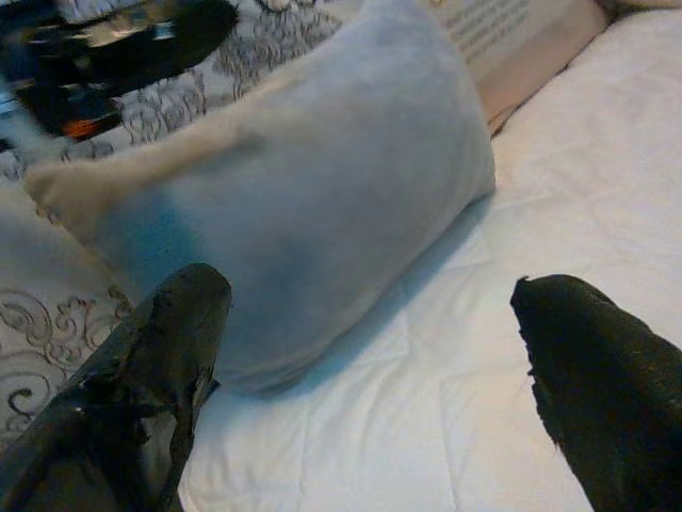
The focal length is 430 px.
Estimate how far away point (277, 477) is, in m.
0.34
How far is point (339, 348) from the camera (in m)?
0.39
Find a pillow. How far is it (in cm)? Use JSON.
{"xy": [320, 181], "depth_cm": 33.6}
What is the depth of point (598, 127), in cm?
56.4
